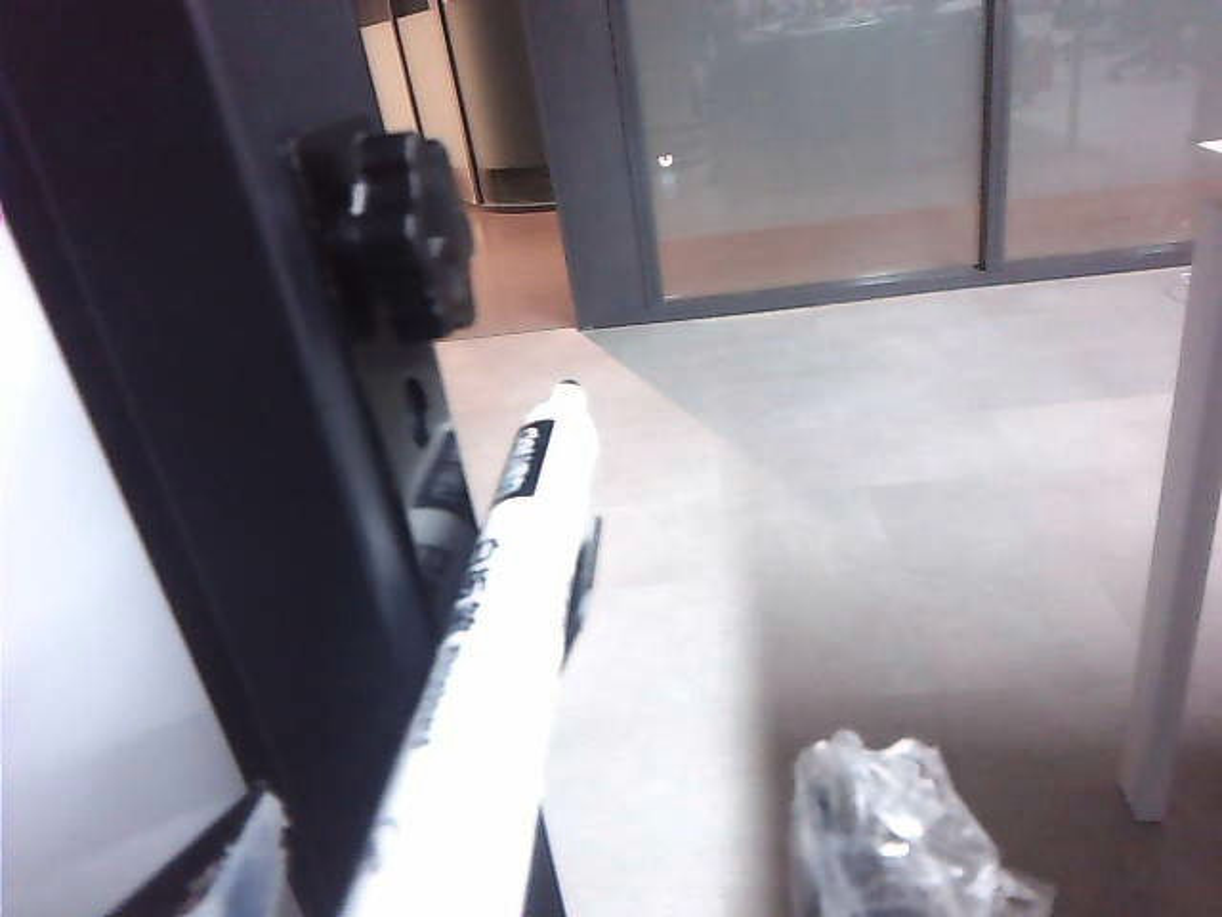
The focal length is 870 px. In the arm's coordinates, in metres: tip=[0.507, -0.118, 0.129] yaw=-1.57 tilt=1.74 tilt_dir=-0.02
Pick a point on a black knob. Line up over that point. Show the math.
Black knob: pixel (392, 218)
Going straight down, the gripper lands at: (540, 793)
Gap right in the image ≈ -0.006 m
Gap up in the image ≈ 0.015 m
Image right, in the arm's axes = (cos(yaw), sin(yaw)) = (cos(-1.57), sin(-1.57)) = (0.001, -1.000)
Image up, in the arm's axes = (-sin(yaw), cos(yaw)) = (1.000, 0.001)
Move = gap right × image right + gap up × image up = -0.006 × (0.001, -1.000) + 0.015 × (1.000, 0.001) = (0.015, 0.006) m
Goal = tip + move = (0.507, -0.118) + (0.015, 0.006) = (0.522, -0.112) m
Distance to move = √(0.015² + 0.006²) = 0.016 m
Already lined up (within 0.02 m)? 0.016 < 0.02, so yes
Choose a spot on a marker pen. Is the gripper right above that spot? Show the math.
Marker pen: pixel (506, 595)
Going straight down, the gripper lands at: (540, 793)
Gap right in the image ≈ -0.004 m
Gap up in the image ≈ 0.019 m
Image right, in the arm's axes = (cos(yaw), sin(yaw)) = (cos(-1.57), sin(-1.57)) = (0.001, -1.000)
Image up, in the arm's axes = (-sin(yaw), cos(yaw)) = (1.000, 0.001)
Move = gap right × image right + gap up × image up = -0.004 × (0.001, -1.000) + 0.019 × (1.000, 0.001) = (0.019, 0.004) m
Goal = tip + move = (0.507, -0.118) + (0.019, 0.004) = (0.526, -0.114) m
Distance to move = √(0.019² + 0.004²) = 0.019 m
Lined up (within 0.02 m)? 0.019 < 0.02, so yes
